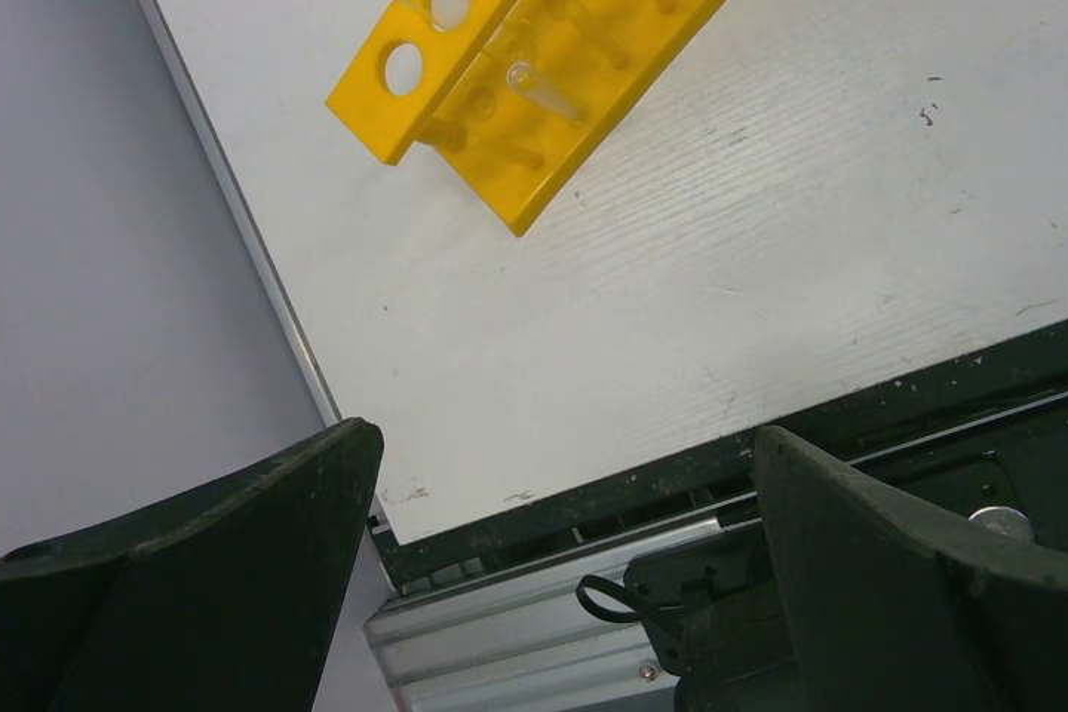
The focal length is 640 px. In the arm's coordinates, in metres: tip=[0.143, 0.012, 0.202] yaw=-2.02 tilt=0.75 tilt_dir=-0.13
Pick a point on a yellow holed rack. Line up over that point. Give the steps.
Yellow holed rack: at (595, 45)
Where the gripper would land: (687, 332)
Error right in the image: about -0.047 m
Error up in the image: about 0.141 m
Image right, in the arm's axes = (cos(yaw), sin(yaw)) = (cos(-2.02), sin(-2.02)) = (-0.434, -0.901)
Image up, in the arm's axes = (-sin(yaw), cos(yaw)) = (0.901, -0.434)
Move = error right * image right + error up * image up = -0.047 * (-0.434, -0.901) + 0.141 * (0.901, -0.434) = (0.147, -0.019) m
Target = tip + move = (0.143, 0.012) + (0.147, -0.019) = (0.290, -0.007) m
Distance to move = sqrt(0.147^2 + (-0.019)^2) = 0.148 m
Lined up to begin with (within 0.02 m)? 0.148 >= 0.02, so no
